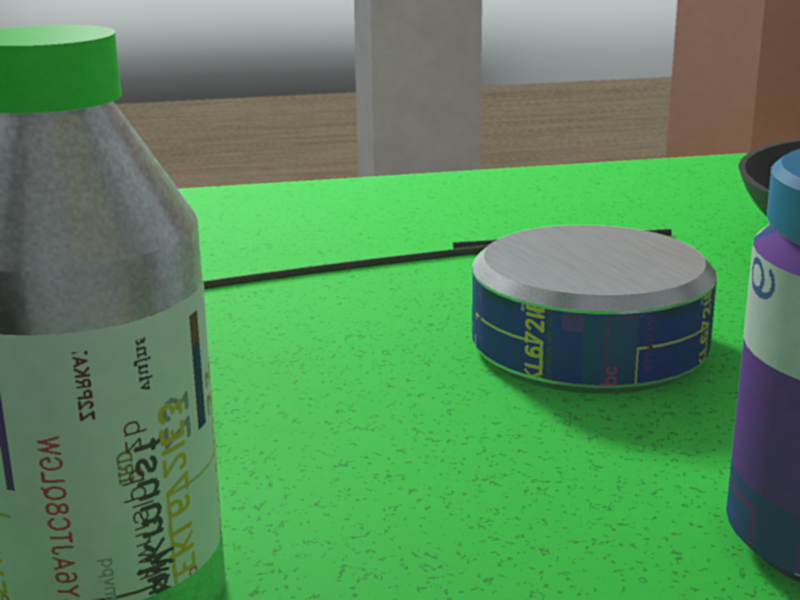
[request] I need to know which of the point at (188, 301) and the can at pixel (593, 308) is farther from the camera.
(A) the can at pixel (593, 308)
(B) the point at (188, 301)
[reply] A
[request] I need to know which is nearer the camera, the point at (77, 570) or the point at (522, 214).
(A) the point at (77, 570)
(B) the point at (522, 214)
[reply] A
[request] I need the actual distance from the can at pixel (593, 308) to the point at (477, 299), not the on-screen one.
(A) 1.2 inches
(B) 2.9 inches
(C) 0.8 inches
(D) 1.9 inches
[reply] D
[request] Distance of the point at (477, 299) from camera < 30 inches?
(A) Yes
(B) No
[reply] A
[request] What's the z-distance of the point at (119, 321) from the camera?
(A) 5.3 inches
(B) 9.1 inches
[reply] B
